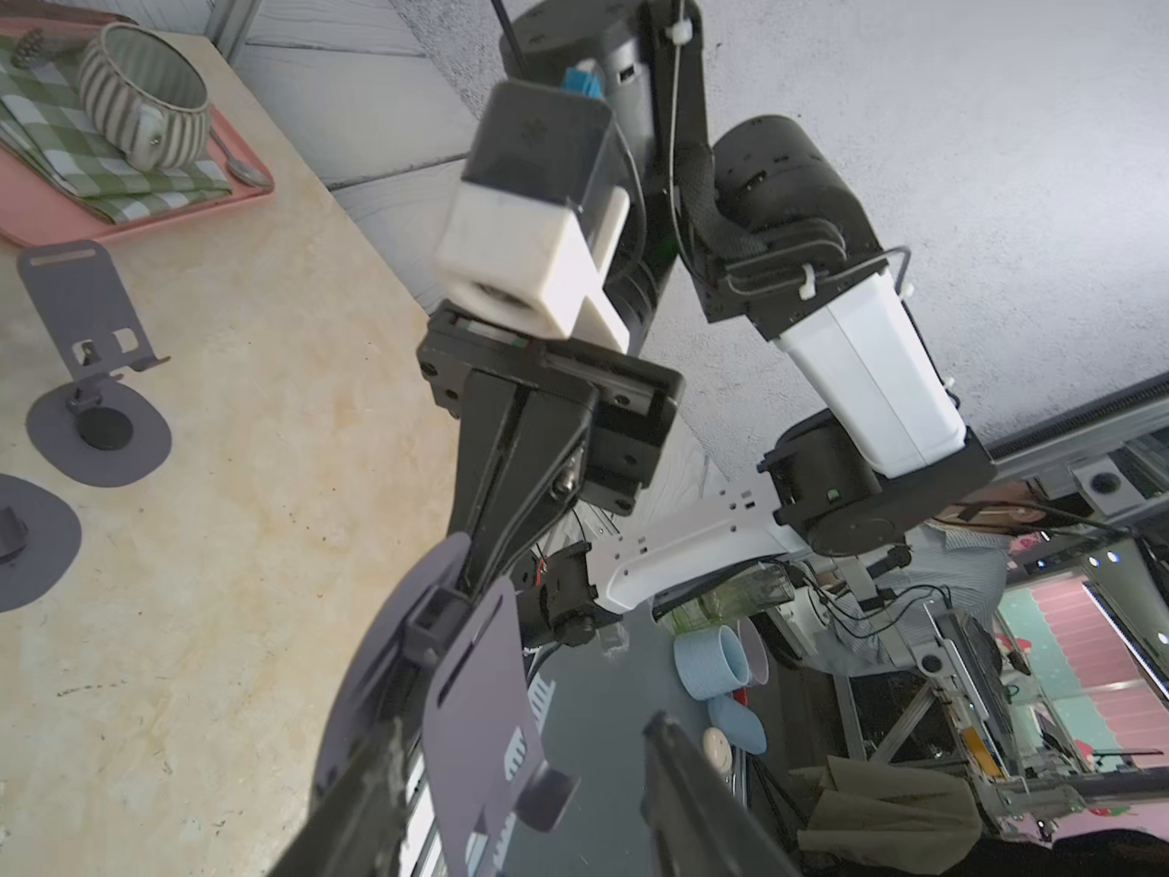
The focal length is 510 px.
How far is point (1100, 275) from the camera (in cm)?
51.9
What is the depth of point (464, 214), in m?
0.106
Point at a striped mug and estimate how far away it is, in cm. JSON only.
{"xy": [143, 91], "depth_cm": 44.0}
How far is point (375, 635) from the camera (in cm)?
12.8
